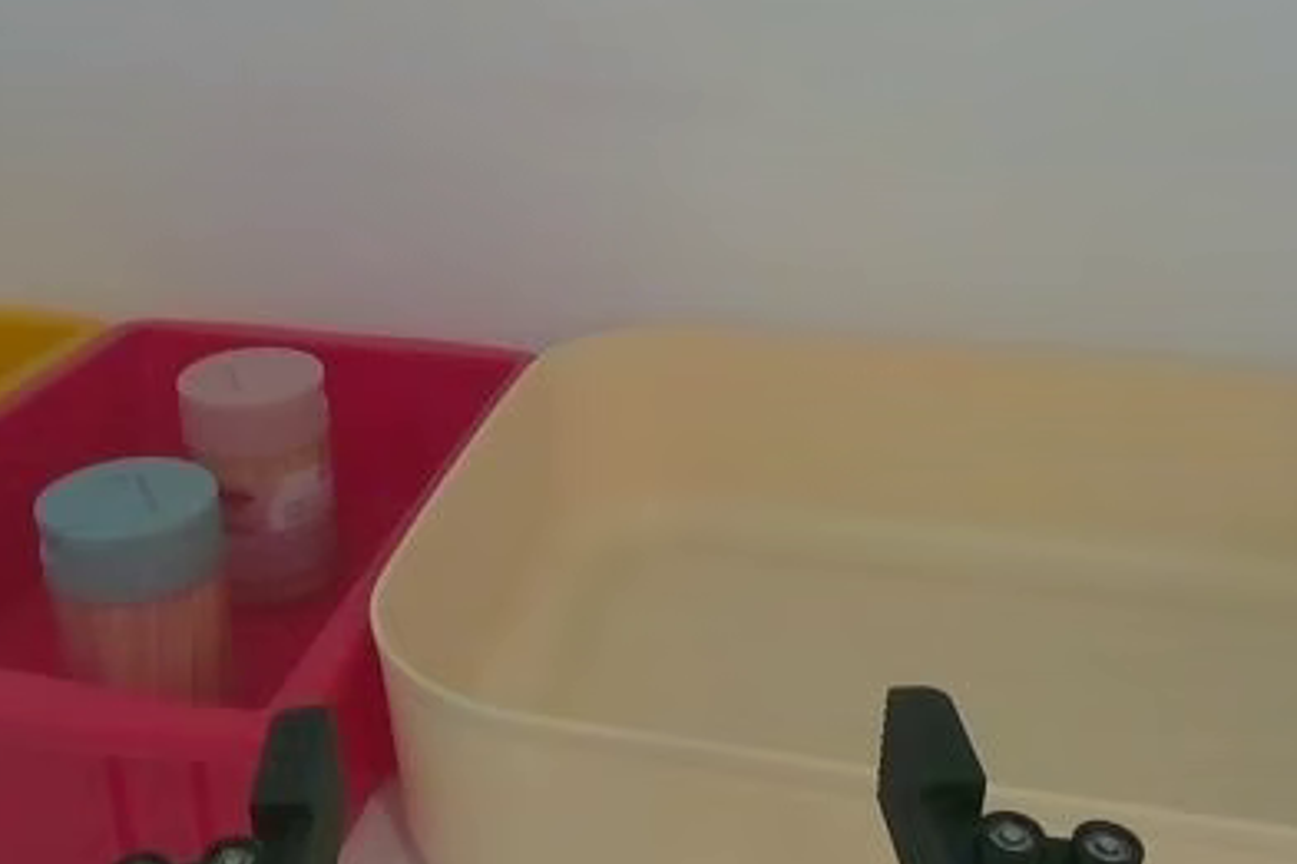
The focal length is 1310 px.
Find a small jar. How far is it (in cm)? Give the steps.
Position in the image: (134, 528)
Edges: (47, 583), (222, 575)
Size in the image = sqrt((222 - 47)^2 + (583 - 575)^2) = 175 px
Physical size ≈ 4.6 cm
Depth = focal length * physical size / size in the image = 1310 * 4.6 / 175 = 34.4 cm
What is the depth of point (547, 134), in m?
0.51
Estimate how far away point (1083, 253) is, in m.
0.49
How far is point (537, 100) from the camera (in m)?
0.51
